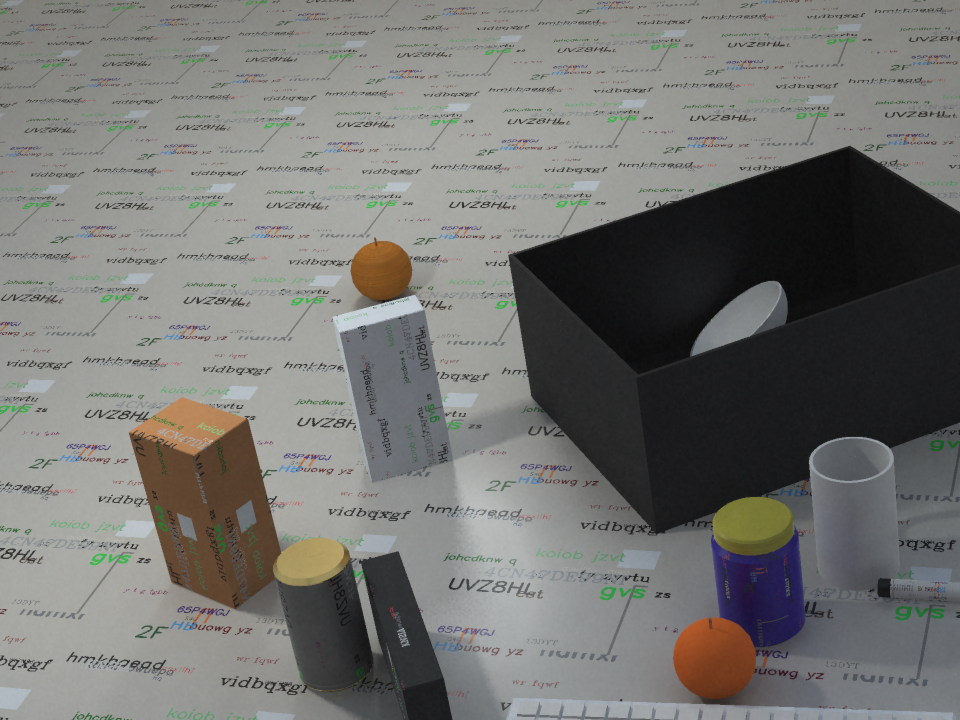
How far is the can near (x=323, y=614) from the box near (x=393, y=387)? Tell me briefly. 1.1 ft
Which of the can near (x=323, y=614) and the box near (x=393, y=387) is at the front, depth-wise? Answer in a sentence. I'd say the can.
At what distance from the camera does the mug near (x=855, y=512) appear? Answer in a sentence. The depth is 5.4 ft.
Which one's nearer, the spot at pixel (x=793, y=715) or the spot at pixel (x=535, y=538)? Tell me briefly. Closer: the spot at pixel (x=793, y=715)
